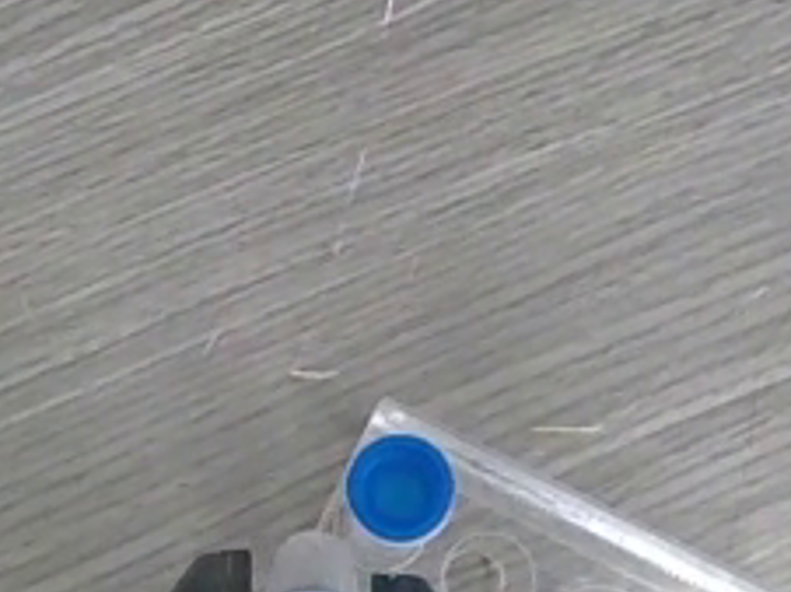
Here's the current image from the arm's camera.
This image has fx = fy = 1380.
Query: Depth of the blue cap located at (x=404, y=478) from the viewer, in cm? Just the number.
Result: 16.1
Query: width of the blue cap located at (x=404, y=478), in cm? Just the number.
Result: 1.2
